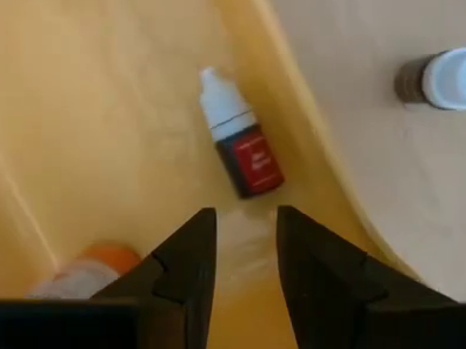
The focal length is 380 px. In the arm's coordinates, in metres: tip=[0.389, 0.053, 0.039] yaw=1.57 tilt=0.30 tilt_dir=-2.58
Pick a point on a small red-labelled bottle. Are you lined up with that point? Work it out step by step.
Small red-labelled bottle: at (239, 149)
Where the gripper would land: (257, 200)
Offset right in the picture ≈ -0.006 m
Offset up in the picture ≈ 0.019 m
Picture right, in the arm's axes = (cos(yaw), sin(yaw)) = (cos(1.57), sin(1.57)) = (0.001, 1.000)
Picture up, in the arm's axes = (-sin(yaw), cos(yaw)) = (-1.000, 0.001)
Move = offset right × picture right + offset up × picture up = -0.006 × (0.001, 1.000) + 0.019 × (-1.000, 0.001) = (-0.019, -0.006) m
New position = tip + move = (0.389, 0.053) + (-0.019, -0.006) = (0.370, 0.047) m
Length of the move = √((-0.019)² + (-0.006)²) = 0.01992 m
Lined up (within 0.02 m)? 0.01992 < 0.02, so yes
